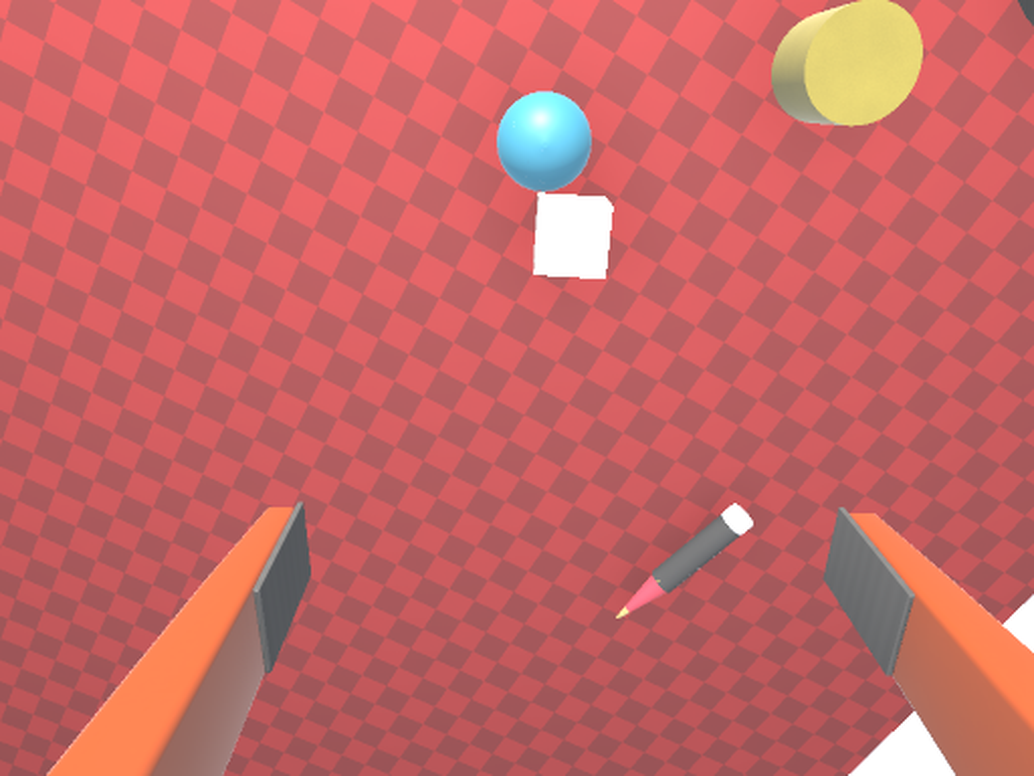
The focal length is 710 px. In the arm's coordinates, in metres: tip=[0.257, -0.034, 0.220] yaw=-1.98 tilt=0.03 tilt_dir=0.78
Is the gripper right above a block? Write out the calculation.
Block: at (572, 235)
Going straight down, the gripper lands at: (540, 242)
Offset right in the image ≈ 0.015 m
Offset up in the image ≈ 0.003 m
Image right, in the arm's axes = (cos(yaw), sin(yaw)) = (cos(-1.98), sin(-1.98)) = (-0.398, -0.917)
Image up, in the arm's axes = (-sin(yaw), cos(yaw)) = (0.917, -0.398)
Move = offset right × image right + offset up × image up = 0.015 × (-0.398, -0.917) + 0.003 × (0.917, -0.398) = (-0.003, -0.015) m
New position = tip + move = (0.257, -0.034) + (-0.003, -0.015) = (0.254, -0.049) m
Length of the move = √((-0.003)² + (-0.015)²) = 0.015 m
Lined up (within 0.02 m)? 0.015 < 0.02, so yes
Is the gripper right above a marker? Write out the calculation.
Marker: at (691, 556)
Going straight down, the gripper lands at: (540, 242)
Offset right in the image ≈ 0.093 m
Offset up in the image ≈ -0.183 m
Image right, in the arm's axes = (cos(yaw), sin(yaw)) = (cos(-1.98), sin(-1.98)) = (-0.398, -0.917)
Image up, in the arm's axes = (-sin(yaw), cos(yaw)) = (0.917, -0.398)
Move = offset right × image right + offset up × image up = 0.093 × (-0.398, -0.917) + (-0.183) × (0.917, -0.398) = (-0.205, -0.012) m
New position = tip + move = (0.257, -0.034) + (-0.205, -0.012) = (0.052, -0.046) m
Length of the move = √((-0.205)² + (-0.012)²) = 0.205 m
Lined up (within 0.02 m)? 0.205 ≥ 0.02, so no
